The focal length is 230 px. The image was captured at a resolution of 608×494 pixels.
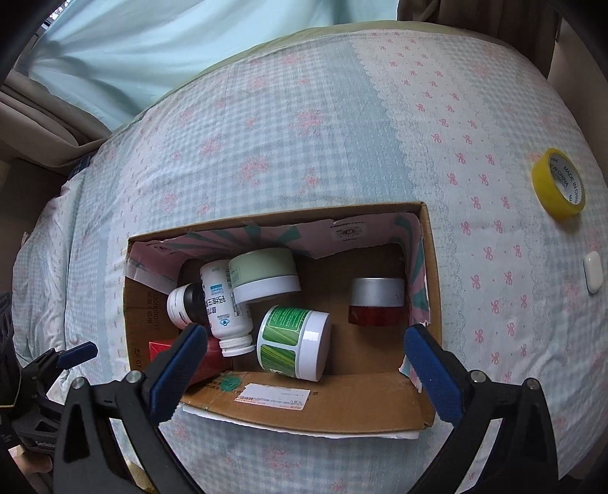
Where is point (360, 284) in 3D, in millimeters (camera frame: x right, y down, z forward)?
(50, 21, 201)

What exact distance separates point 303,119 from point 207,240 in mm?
215

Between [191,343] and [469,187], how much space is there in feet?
0.976

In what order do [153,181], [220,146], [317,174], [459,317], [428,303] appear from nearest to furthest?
[428,303] → [459,317] → [317,174] → [220,146] → [153,181]

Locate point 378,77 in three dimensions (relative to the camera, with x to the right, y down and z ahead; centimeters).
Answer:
(11.6, -28.4, 26.7)

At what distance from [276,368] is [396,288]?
125mm

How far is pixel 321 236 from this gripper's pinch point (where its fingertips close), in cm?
8.5

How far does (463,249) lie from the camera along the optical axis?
0.209 m

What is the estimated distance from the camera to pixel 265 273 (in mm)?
202

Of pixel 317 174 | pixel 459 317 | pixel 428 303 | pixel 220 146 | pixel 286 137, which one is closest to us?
pixel 428 303

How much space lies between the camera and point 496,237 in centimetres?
19.7

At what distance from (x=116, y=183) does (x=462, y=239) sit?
2.326ft

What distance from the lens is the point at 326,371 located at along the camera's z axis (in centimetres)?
22.8

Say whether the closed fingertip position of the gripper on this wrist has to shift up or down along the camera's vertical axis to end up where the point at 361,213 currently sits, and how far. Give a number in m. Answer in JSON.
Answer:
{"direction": "up", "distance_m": 0.069}

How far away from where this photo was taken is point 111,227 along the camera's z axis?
1.309 ft

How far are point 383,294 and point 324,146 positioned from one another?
19.7 cm

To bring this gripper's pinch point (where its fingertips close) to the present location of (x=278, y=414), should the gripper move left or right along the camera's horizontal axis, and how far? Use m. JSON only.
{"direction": "left", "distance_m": 0.021}

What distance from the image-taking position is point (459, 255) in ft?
0.689

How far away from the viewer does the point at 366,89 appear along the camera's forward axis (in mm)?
269

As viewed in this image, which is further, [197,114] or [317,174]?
[197,114]

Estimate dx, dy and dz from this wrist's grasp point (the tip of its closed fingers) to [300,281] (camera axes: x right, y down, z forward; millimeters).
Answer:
(-5, -13, 121)

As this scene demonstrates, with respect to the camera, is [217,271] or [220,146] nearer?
[217,271]

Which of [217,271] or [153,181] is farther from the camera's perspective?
[153,181]

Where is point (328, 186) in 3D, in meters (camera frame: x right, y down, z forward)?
(0.029, -0.086, 0.260)

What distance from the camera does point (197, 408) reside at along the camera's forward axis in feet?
0.542

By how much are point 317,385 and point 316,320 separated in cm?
6.9

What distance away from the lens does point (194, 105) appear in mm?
376
